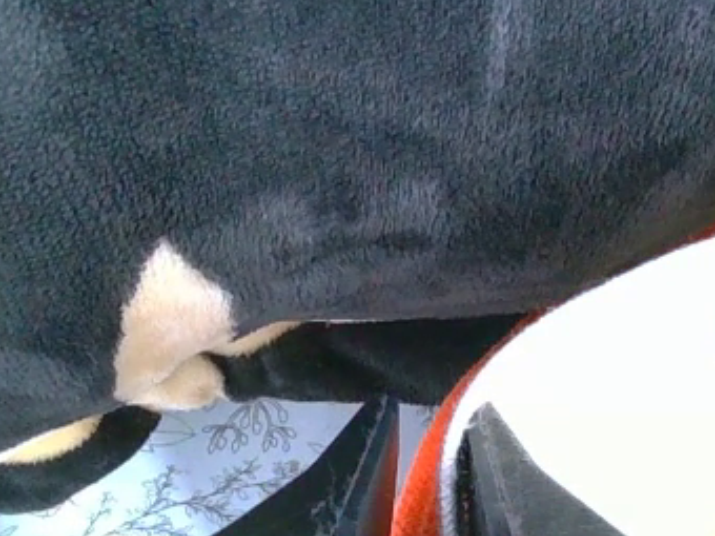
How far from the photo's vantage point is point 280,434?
32.1 centimetres

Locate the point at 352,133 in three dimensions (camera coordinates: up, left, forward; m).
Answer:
(0.023, 0.001, 0.144)

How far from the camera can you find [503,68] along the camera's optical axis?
14.1 centimetres

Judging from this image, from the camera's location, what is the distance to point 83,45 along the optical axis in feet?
0.406

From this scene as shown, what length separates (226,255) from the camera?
15.8cm

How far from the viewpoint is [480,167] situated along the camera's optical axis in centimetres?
15.7

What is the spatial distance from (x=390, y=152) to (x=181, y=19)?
0.140 ft

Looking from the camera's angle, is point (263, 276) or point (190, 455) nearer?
point (263, 276)

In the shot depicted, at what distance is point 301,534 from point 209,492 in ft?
0.815

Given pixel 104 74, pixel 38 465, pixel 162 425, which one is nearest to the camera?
pixel 104 74

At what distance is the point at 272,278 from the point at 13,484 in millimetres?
126

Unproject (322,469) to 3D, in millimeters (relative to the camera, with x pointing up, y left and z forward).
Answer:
(-26, 4, 107)

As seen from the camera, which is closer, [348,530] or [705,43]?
[348,530]

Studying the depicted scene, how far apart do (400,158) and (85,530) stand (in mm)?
231

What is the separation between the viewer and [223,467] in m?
0.320

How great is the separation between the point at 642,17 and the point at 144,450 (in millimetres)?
241

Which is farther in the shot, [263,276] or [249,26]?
[263,276]

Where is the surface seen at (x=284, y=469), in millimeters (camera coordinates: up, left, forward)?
(-80, 28, 324)

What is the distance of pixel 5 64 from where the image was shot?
0.124 meters

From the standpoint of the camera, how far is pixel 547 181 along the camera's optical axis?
6.49 inches

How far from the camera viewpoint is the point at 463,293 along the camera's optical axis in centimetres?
20.2

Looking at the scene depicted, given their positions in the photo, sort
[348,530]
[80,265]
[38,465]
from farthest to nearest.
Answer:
[38,465] > [80,265] > [348,530]

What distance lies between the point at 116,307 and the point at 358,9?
73mm
